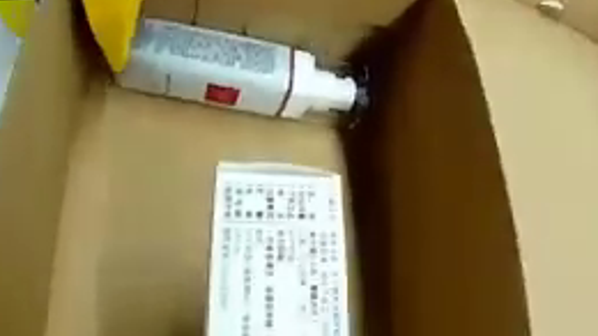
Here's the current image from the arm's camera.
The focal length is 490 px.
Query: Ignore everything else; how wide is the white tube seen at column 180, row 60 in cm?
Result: 3.1
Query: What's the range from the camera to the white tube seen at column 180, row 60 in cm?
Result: 19.8
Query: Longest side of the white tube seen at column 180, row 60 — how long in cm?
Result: 10.0
